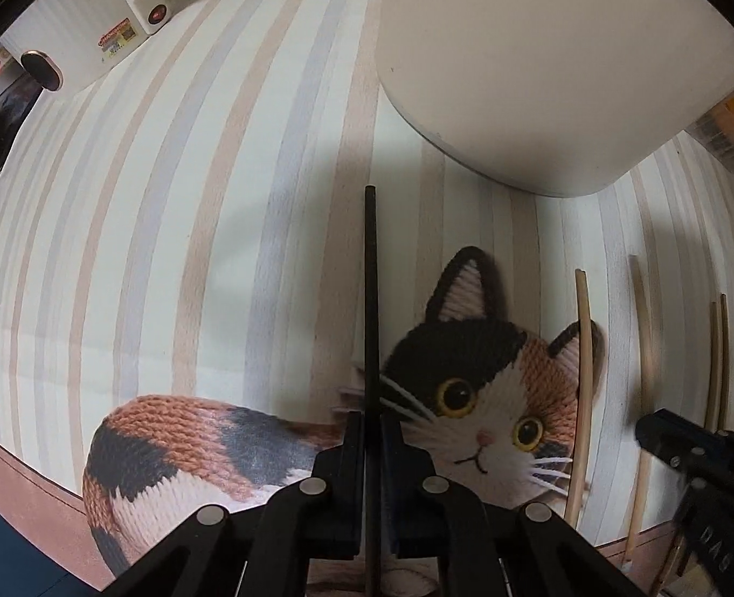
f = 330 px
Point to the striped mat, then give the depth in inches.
[178, 237], 5 in
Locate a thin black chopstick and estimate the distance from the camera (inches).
[371, 291], 5 in
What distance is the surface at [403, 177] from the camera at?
About 5 in
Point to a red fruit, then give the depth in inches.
This image doesn't seem to have a red fruit in it.
